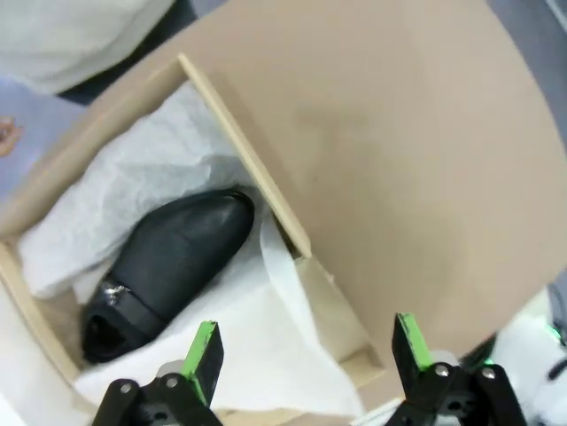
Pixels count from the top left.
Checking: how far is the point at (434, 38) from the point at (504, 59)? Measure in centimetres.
9.3
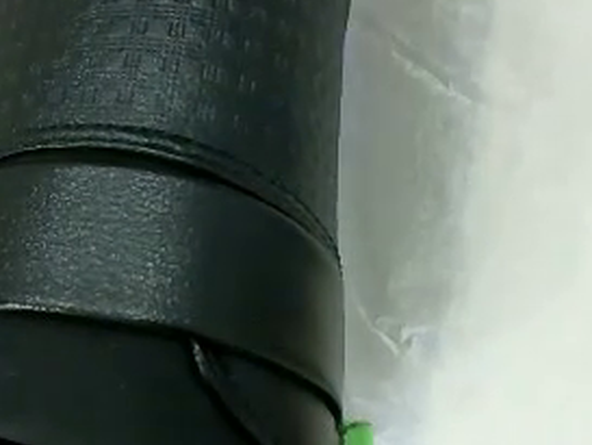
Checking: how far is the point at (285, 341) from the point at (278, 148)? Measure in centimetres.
2.6
